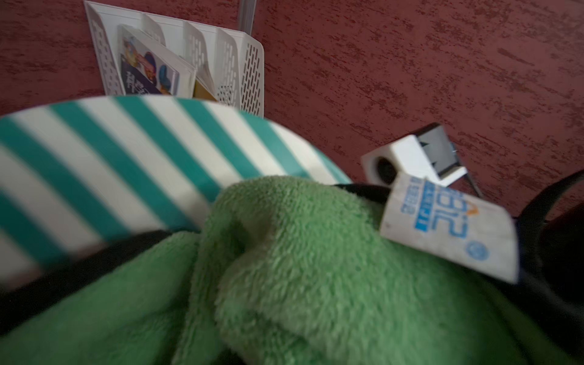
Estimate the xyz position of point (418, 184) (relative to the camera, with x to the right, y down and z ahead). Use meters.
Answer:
(0.041, 0.001, 0.065)

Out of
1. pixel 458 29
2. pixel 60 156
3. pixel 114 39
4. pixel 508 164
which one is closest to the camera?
pixel 60 156

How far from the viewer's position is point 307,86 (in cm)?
60.5

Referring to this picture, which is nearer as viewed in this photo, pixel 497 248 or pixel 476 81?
pixel 497 248

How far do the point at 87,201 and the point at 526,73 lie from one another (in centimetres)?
64.1

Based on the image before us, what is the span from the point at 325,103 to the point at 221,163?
0.554 meters

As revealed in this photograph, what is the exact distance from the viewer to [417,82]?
47.3cm

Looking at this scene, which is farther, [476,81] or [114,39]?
[476,81]

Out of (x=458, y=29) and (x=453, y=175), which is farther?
(x=458, y=29)

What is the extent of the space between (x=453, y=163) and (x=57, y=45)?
21.92 inches

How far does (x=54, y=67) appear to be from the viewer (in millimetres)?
341

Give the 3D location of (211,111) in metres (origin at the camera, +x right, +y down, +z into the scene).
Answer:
(-0.040, -0.033, 0.105)

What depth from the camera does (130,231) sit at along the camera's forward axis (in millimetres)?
86

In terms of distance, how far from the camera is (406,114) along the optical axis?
509 mm

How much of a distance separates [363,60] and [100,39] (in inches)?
20.84

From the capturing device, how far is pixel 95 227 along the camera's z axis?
0.081 metres

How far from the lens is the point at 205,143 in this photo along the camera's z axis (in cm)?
10.2

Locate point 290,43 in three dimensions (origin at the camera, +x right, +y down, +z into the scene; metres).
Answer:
(0.000, -0.365, 0.579)

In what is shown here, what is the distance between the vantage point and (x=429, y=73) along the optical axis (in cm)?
45.6

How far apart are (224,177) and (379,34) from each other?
541 millimetres

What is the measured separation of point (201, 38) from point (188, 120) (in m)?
0.428

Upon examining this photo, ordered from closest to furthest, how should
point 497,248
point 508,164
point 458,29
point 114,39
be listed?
point 497,248 < point 114,39 < point 458,29 < point 508,164

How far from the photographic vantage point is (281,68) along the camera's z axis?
622 mm
